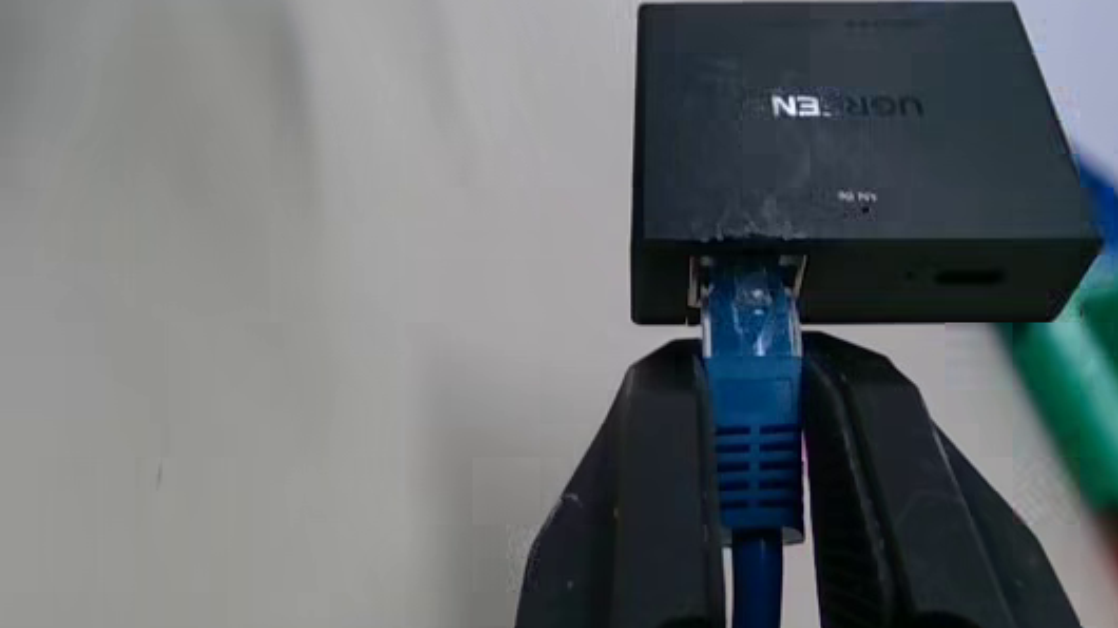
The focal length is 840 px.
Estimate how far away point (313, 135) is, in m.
0.22
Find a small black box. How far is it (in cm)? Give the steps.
Pixel: (878, 142)
Edges: (635, 164), (1071, 161)
Apparent size = √((1071 − 635)² + (164 − 161)²) = 436 px
Real size ≈ 5.3 cm
Distance from the camera = focal length × real size / apparent size = 840 × 5.3 / 436 = 10.2 cm
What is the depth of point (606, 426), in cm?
8.3
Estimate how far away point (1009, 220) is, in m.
0.09
